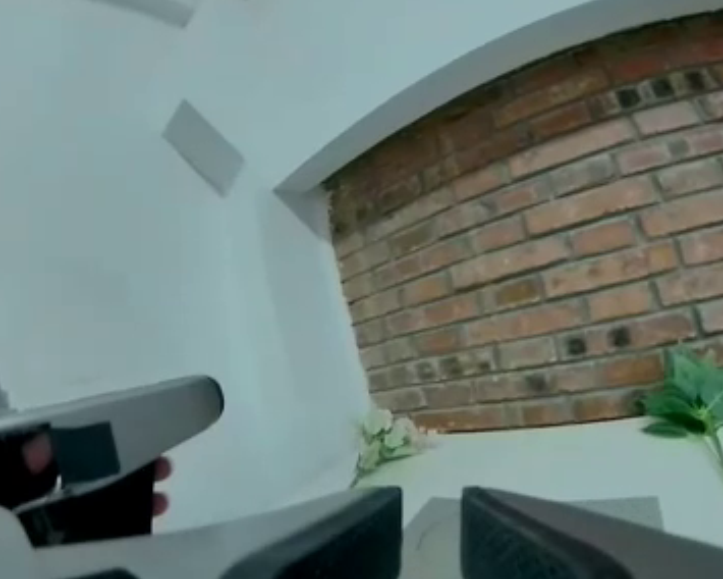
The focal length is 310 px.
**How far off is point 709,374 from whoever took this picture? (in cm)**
Around 24.4 cm

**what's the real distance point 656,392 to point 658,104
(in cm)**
Around 49.8 cm

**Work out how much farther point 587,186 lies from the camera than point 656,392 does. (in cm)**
Around 12.5 cm

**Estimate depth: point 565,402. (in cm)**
Around 45.0 cm

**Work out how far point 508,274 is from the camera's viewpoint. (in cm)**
Around 53.4 cm

